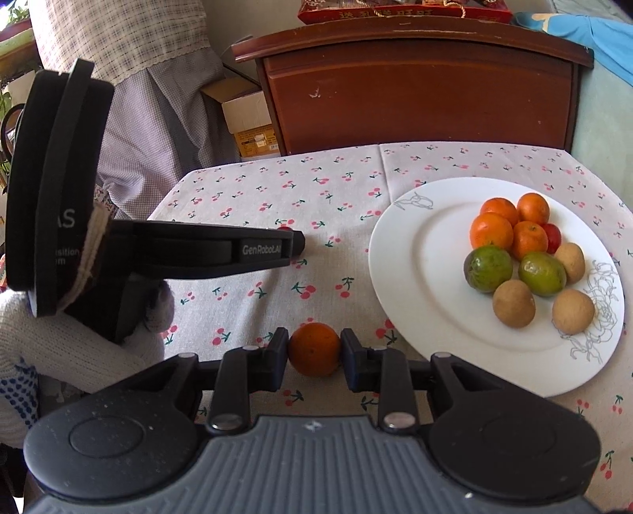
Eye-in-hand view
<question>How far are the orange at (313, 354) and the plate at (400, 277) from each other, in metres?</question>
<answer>About 0.083 metres</answer>
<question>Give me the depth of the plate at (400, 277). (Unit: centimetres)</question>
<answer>About 18.0 centimetres</answer>
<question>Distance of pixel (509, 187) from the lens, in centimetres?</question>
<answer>About 22.0 centimetres</answer>
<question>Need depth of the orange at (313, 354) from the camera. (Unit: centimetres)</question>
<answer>About 12.6 centimetres</answer>
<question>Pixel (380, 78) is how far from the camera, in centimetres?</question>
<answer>About 30.4 centimetres</answer>
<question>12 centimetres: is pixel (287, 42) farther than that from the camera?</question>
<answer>Yes</answer>
